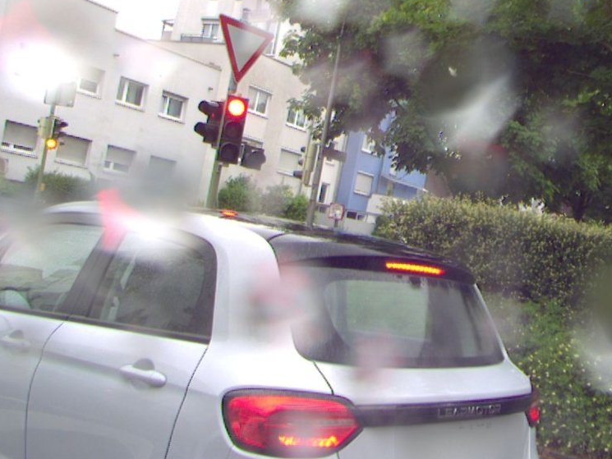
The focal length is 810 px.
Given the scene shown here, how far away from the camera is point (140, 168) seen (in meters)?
42.5

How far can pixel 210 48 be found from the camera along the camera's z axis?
46.3 meters

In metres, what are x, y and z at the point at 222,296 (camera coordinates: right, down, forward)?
(-0.26, 0.20, 2.60)

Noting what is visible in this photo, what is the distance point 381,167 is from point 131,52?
68.3ft

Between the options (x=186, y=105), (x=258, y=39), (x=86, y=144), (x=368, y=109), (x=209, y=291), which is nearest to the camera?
(x=209, y=291)

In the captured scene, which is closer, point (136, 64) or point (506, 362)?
point (506, 362)

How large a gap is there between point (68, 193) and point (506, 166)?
22937 millimetres

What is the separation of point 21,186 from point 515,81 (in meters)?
29.7

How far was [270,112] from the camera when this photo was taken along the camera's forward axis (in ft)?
155

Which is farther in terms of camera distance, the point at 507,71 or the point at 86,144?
the point at 86,144

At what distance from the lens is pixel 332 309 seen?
2.50 metres

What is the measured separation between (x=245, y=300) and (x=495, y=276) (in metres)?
7.68

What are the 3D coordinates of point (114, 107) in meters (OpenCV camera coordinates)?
(-9.11, -5.71, 40.78)

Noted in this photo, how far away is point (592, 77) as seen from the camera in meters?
7.97

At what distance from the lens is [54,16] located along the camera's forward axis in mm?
37828

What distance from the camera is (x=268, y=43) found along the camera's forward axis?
10534 millimetres

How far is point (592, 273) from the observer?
8702 mm

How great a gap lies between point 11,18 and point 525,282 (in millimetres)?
32170

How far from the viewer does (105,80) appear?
4023cm

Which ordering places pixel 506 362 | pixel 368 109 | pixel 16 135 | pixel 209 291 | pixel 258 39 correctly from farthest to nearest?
pixel 16 135, pixel 368 109, pixel 258 39, pixel 506 362, pixel 209 291

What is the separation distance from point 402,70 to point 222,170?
28.4m

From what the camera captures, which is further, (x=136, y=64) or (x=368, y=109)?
(x=136, y=64)

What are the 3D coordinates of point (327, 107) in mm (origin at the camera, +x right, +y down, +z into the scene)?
(489, -2433, 17008)
